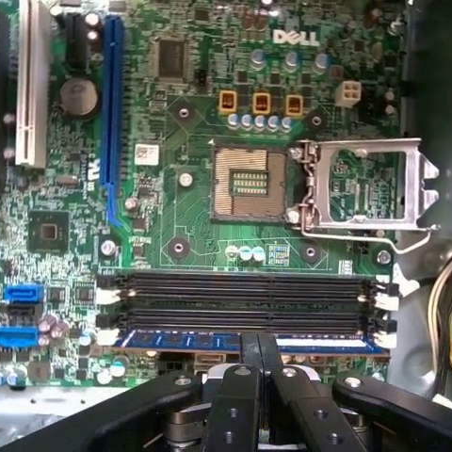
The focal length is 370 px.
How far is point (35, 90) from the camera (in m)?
0.189
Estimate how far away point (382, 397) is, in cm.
10.1
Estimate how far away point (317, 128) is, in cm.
21.3
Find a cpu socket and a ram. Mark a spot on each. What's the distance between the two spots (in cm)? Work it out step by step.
Cpu socket: pixel (250, 184), depth ≈ 21.1 cm
Ram: pixel (193, 341), depth ≈ 19.6 cm
Gap in the image plane ≈ 9.0 cm
Depth gap = 21.1 − 19.6 = 1.5 cm
Total distance = √(gap in the image plane² + depth gap²) = √(9.0² + 1.5²) = 9.1 cm
